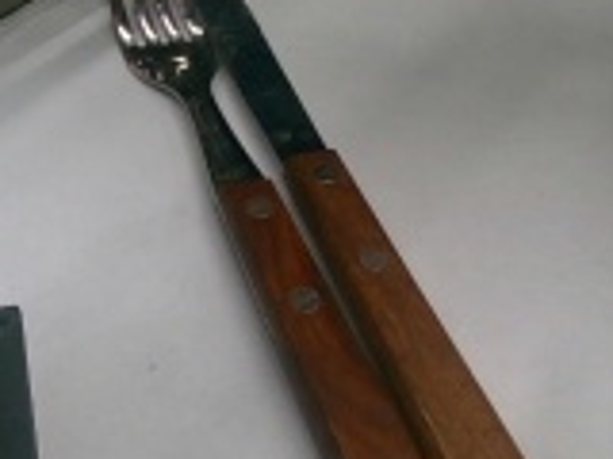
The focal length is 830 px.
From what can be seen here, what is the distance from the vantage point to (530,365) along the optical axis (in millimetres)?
169

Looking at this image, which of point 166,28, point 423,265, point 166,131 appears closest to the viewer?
point 423,265

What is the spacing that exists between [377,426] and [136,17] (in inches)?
5.62

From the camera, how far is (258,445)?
0.151 metres

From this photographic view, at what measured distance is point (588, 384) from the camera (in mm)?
167

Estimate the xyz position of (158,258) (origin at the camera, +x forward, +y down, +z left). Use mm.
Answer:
(181, 6, 31)

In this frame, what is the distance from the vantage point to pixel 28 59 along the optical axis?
0.225m

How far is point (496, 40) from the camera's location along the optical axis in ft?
0.833

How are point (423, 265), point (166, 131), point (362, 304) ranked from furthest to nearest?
point (166, 131), point (423, 265), point (362, 304)

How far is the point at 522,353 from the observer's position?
0.560 feet

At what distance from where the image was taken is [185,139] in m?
0.209

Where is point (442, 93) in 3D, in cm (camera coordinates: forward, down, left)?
(23.3, -3.8, -3.8)

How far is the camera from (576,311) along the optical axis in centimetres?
18.0

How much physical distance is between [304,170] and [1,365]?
0.382ft

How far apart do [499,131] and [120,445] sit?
130 millimetres

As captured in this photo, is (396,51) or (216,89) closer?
(216,89)

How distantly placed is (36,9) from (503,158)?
136 millimetres

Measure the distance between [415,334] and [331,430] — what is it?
27 mm

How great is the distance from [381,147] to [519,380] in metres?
0.074

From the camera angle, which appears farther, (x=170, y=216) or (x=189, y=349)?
(x=170, y=216)

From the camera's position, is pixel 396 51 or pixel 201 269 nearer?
pixel 201 269

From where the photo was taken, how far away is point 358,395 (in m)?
0.148

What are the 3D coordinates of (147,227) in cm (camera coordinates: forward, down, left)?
(18.7, 0.0, 3.5)
